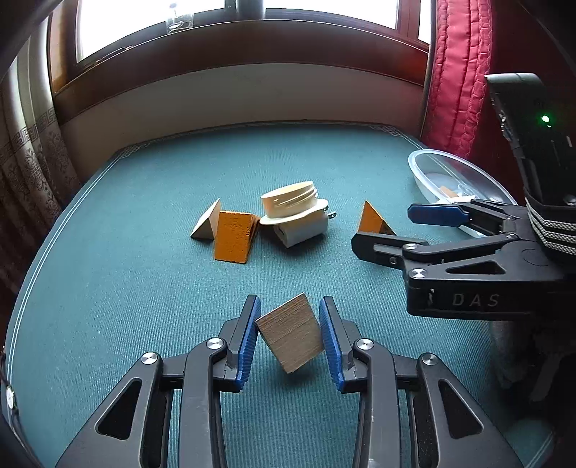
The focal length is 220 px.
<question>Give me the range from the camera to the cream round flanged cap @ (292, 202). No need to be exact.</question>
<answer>0.18m.</answer>
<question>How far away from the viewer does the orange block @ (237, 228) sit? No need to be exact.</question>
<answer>0.18m.</answer>
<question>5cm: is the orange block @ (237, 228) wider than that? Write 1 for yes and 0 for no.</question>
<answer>0</answer>
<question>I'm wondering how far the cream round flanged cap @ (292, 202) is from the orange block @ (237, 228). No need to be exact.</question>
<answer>0.05m.</answer>
